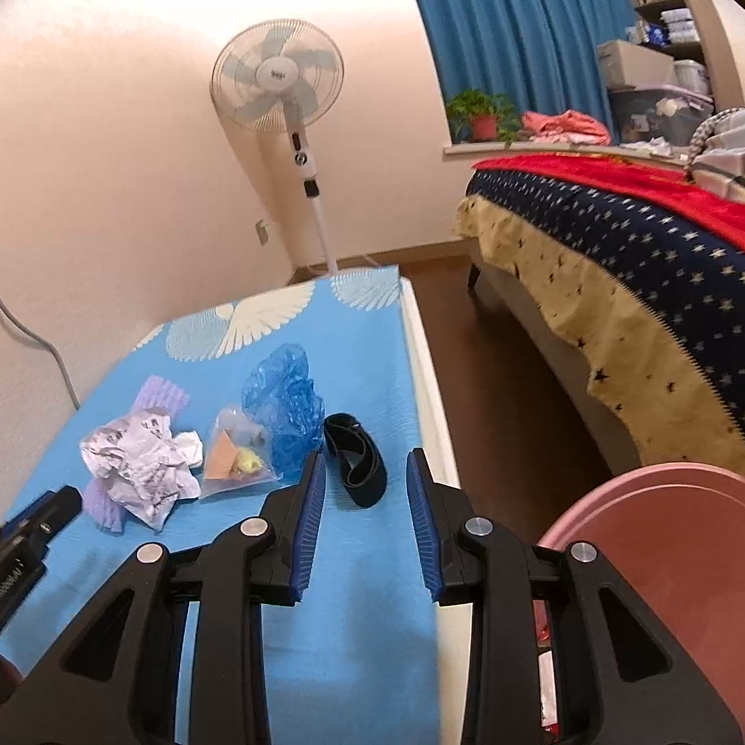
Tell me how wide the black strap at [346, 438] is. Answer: It measures about 2.6 cm.
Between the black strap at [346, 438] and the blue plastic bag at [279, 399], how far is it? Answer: 5.1 cm
